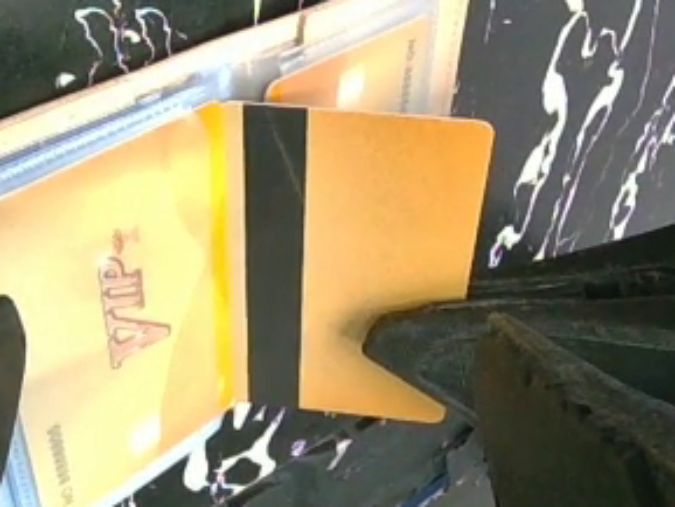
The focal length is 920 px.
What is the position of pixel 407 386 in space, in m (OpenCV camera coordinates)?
(0.016, 0.031, 0.219)

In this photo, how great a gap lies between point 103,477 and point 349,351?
62mm

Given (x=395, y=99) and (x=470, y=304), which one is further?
(x=395, y=99)

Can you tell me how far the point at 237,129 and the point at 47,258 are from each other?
0.04 metres

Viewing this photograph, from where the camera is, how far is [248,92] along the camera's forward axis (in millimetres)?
184

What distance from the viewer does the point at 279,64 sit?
0.617 feet

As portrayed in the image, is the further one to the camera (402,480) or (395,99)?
(402,480)

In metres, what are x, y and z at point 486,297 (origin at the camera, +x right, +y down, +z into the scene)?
(0.032, 0.009, 0.202)

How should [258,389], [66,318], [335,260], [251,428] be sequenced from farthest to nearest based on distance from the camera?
[251,428]
[258,389]
[335,260]
[66,318]

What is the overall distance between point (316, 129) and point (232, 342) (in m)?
0.06

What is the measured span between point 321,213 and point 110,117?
0.05 meters

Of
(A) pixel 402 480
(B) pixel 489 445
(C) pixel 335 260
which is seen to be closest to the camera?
(B) pixel 489 445

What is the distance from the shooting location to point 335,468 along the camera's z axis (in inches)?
12.48

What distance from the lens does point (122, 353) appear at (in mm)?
186

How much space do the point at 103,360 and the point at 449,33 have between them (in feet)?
0.39

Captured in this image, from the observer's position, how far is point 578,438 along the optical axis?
4.10 inches

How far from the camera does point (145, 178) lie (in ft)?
0.56

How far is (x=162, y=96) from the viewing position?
6.61 inches

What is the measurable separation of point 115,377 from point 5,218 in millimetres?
50

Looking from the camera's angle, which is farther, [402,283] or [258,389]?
[258,389]

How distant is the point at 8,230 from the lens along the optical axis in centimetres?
15.1

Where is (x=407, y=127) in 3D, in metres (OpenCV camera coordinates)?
(0.013, -0.024, 0.176)

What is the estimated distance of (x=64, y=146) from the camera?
0.507ft
